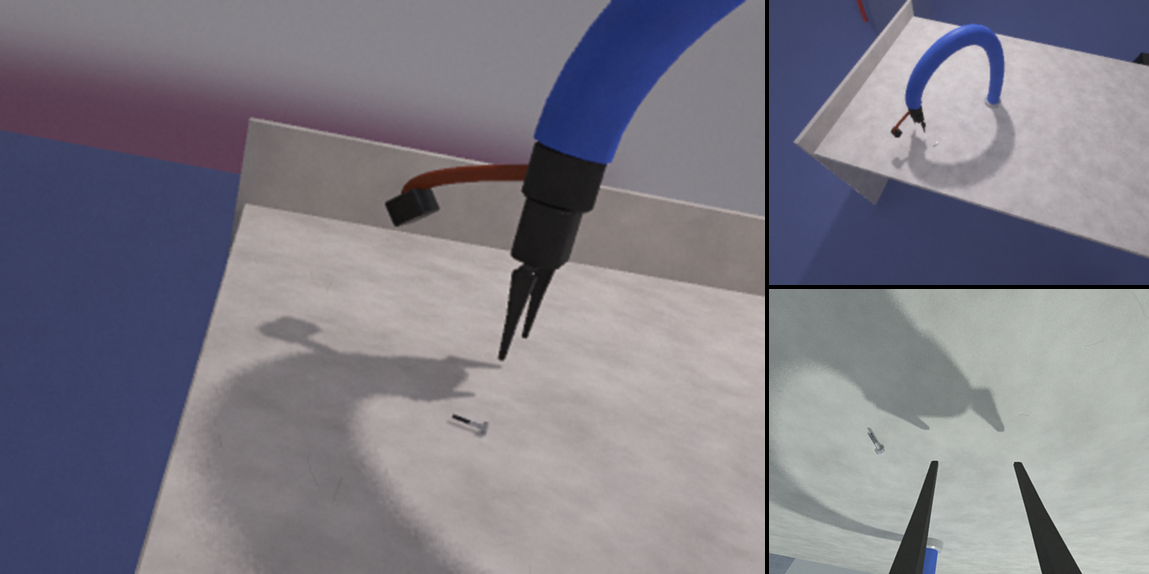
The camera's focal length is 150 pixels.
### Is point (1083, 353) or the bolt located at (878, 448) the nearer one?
Point (1083, 353) is closer to the camera.

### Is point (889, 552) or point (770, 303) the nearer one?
Point (770, 303) is closer to the camera.

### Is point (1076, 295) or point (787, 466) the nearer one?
Point (1076, 295) is closer to the camera.

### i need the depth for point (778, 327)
Depth: 9.9 cm.

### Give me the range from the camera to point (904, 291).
8.4 cm.

